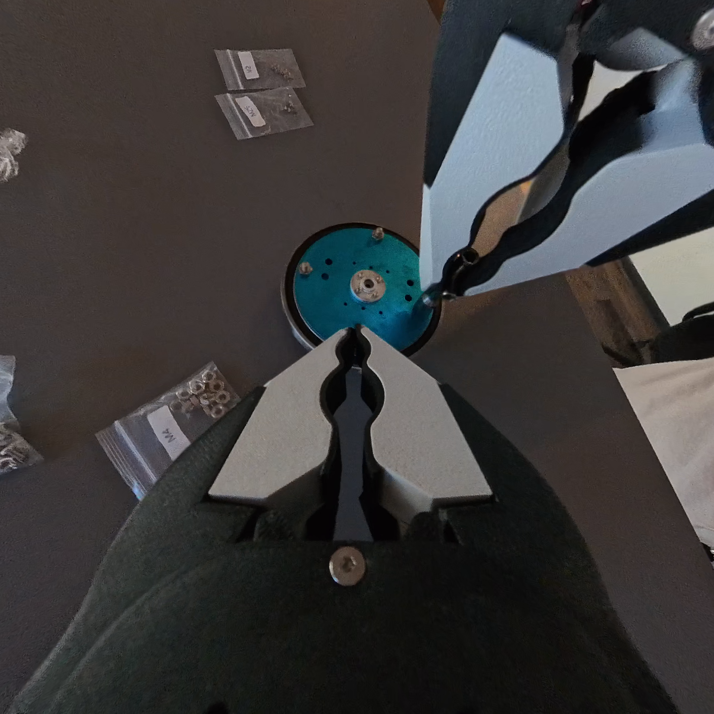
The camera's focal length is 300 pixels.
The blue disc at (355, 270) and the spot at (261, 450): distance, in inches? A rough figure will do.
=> 5 inches
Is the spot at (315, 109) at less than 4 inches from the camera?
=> no
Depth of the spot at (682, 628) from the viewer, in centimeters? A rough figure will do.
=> 17 centimeters
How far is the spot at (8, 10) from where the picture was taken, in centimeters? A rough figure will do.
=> 21 centimeters
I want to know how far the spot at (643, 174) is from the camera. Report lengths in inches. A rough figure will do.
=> 3 inches
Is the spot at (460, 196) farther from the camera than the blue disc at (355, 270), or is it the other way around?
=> the blue disc at (355, 270)
